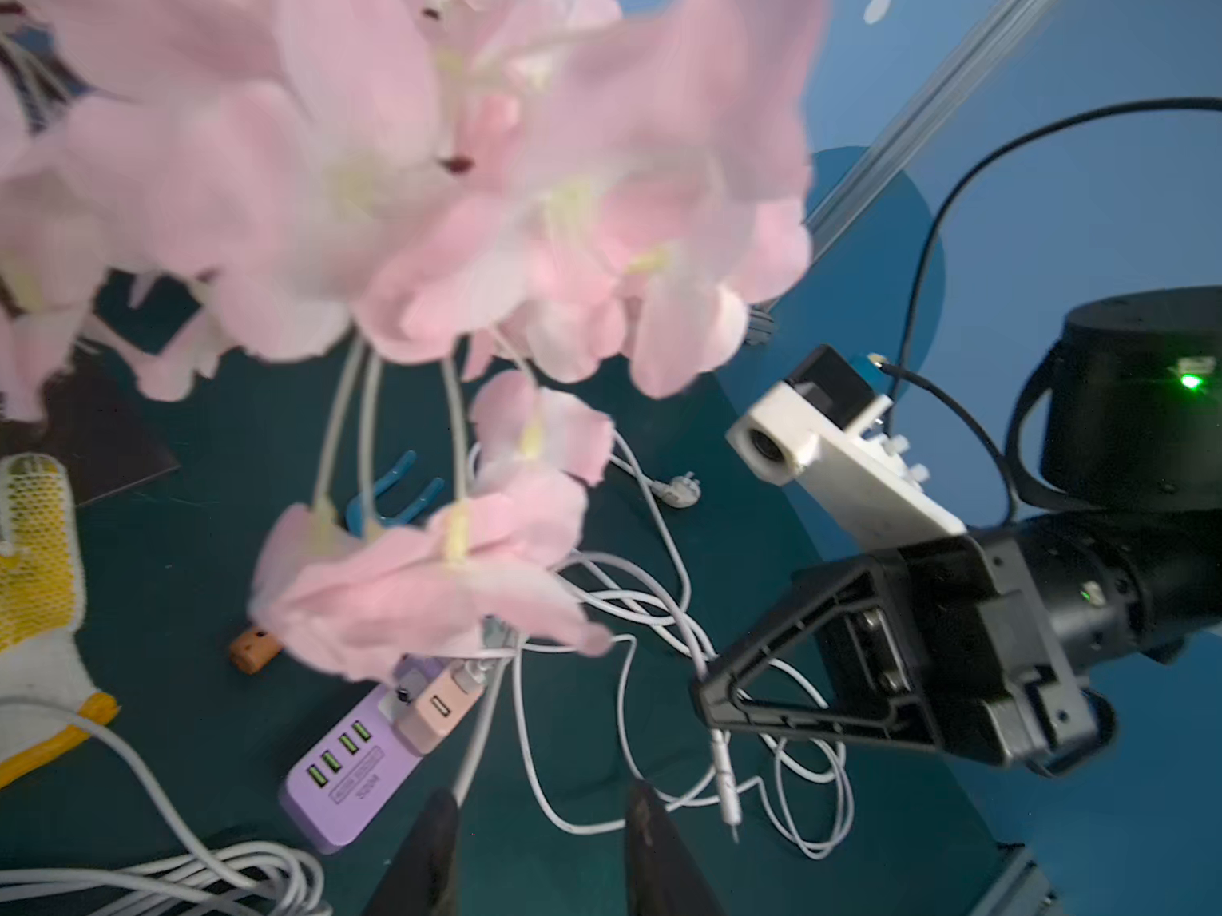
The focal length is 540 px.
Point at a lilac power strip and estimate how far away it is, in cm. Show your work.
Pixel: (357, 764)
Opposite edges: (323, 737), (387, 800)
Span in pixels = √((387 - 323)² + (800 - 737)²) = 90 px
Physical span ≈ 4.8 cm
Depth = focal length · physical span / span in pixels = 540 · 4.8 / 90 = 28.8 cm
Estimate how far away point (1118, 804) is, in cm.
51.3
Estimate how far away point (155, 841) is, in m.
0.265
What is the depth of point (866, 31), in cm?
58.0
